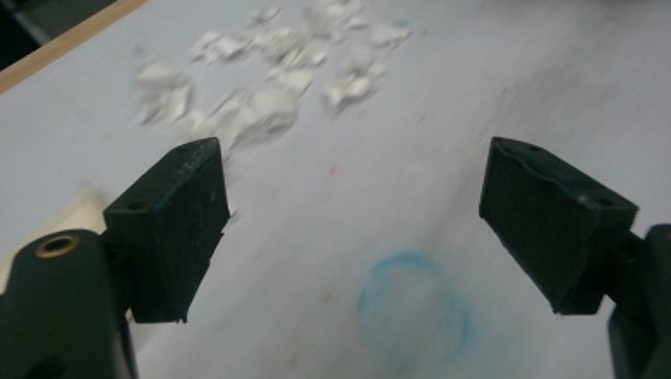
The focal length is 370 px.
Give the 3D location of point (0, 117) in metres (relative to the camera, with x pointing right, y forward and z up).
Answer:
(-0.276, 0.301, 0.059)

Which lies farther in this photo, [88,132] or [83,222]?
[88,132]

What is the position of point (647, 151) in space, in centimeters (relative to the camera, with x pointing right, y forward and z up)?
(15.0, 17.8, 1.8)

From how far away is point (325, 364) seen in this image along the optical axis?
15.0cm

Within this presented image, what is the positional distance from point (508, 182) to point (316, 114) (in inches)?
6.20

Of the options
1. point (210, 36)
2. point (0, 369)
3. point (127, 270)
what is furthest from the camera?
point (210, 36)

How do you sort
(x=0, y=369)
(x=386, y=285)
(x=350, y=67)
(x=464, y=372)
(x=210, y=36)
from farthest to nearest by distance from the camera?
(x=210, y=36) > (x=350, y=67) > (x=386, y=285) > (x=464, y=372) > (x=0, y=369)

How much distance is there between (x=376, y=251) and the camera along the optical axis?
0.569 feet

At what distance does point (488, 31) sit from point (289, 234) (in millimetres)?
192

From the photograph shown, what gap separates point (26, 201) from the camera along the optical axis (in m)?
0.237

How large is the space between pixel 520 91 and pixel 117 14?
436 millimetres

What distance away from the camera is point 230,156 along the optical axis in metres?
0.226

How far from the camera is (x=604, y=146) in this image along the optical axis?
0.183 m

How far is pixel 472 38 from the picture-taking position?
249mm

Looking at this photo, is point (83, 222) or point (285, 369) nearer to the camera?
point (285, 369)

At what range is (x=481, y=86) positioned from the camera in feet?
0.728

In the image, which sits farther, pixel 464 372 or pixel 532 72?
pixel 532 72

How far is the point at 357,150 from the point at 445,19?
0.133m

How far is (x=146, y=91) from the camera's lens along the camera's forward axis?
28.5cm

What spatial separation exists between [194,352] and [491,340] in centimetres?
12.4

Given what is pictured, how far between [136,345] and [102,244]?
122mm

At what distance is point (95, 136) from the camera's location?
264mm

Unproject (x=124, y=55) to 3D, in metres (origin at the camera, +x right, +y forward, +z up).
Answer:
(-0.187, 0.324, 0.119)
